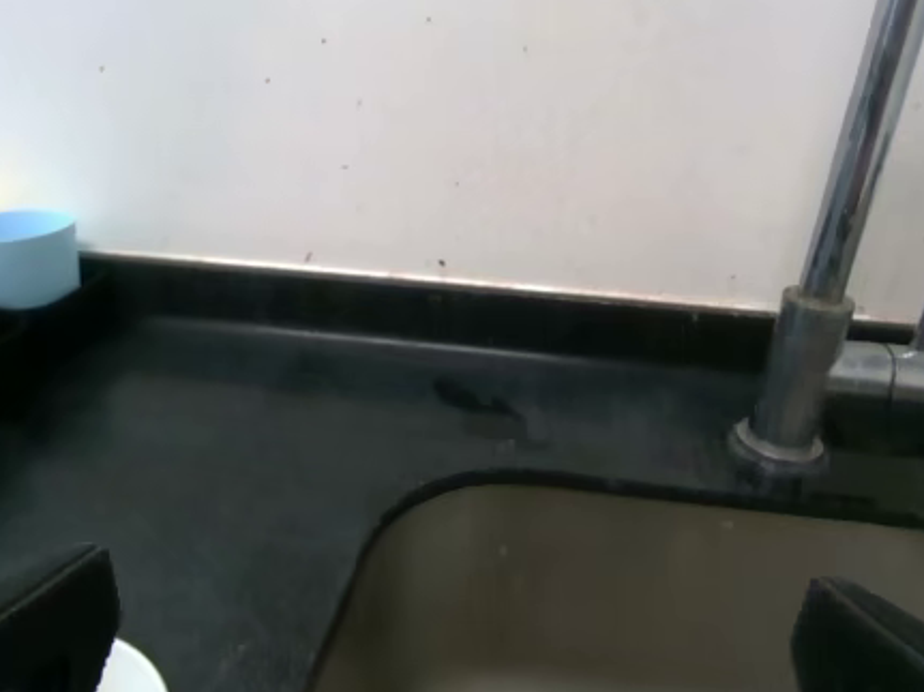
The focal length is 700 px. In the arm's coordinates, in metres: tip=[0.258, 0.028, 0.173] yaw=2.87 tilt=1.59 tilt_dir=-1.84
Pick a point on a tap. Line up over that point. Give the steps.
Tap: at (856, 196)
Going straight down, the gripper lands: below the image
Error right in the image ≈ 0.192 m
Error up in the image ≈ 0.275 m
Image right, in the arm's axes = (cos(yaw), sin(yaw)) = (cos(2.87), sin(2.87)) = (-0.963, 0.268)
Image up, in the arm's axes = (-sin(yaw), cos(yaw)) = (-0.268, -0.963)
Move = error right * image right + error up * image up = 0.192 * (-0.963, 0.268) + 0.275 * (-0.268, -0.963) = (-0.259, -0.213) m
Goal = tip + move = (0.258, 0.028) + (-0.259, -0.213) = (-0.001, -0.185) m
Distance to move = sqrt((-0.259)^2 + (-0.213)^2) = 0.335 m
Lined up to begin with (within 0.02 m)? 0.335 >= 0.02, so no
